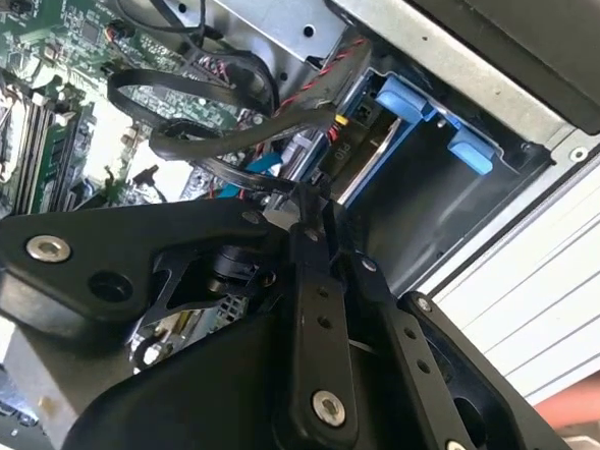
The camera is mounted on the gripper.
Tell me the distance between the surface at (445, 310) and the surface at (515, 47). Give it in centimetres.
About 30.3 centimetres, straight-line.
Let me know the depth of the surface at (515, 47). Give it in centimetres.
Roughly 11.3 centimetres from the viewpoint.
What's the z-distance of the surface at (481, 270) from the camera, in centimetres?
34.7 centimetres from the camera.
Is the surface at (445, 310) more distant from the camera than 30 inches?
No.
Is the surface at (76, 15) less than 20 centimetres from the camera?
No.
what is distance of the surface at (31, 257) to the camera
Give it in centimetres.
6.8 centimetres.
